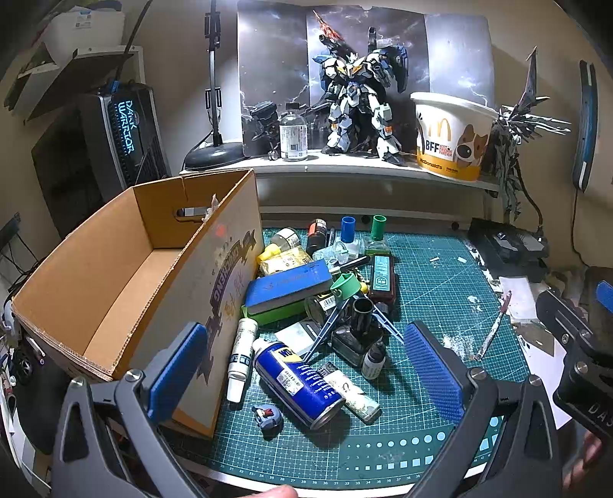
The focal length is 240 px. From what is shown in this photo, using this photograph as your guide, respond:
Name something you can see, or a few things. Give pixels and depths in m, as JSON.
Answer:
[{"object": "spray can", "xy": [299, 383], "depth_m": 0.191}, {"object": "small bottles", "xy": [373, 360], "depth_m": 0.211}, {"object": "clutter", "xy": [317, 299], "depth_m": 0.274}, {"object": "cardboard box", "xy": [114, 276], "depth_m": 0.328}]

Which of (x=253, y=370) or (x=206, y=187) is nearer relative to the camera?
(x=253, y=370)

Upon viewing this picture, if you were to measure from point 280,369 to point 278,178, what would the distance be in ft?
1.360

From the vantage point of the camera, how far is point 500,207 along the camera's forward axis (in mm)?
412

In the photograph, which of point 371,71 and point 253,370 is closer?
point 253,370

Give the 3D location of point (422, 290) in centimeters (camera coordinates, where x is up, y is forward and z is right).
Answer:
(-5.2, 33.7, 18.3)

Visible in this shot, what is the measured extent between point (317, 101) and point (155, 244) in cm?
48.2

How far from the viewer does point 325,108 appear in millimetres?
425

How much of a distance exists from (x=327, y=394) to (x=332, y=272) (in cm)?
17.0

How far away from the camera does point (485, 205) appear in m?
0.461

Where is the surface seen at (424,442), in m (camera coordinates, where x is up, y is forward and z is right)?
(-0.186, 0.161, 0.120)

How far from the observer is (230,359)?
9.48 inches

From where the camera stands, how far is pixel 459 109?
0.842ft

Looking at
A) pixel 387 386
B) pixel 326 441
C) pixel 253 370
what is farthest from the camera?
pixel 253 370

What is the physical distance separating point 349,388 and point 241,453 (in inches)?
5.18

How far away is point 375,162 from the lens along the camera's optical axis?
1.345 ft

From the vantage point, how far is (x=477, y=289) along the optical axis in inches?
12.80

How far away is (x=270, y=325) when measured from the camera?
0.298 meters
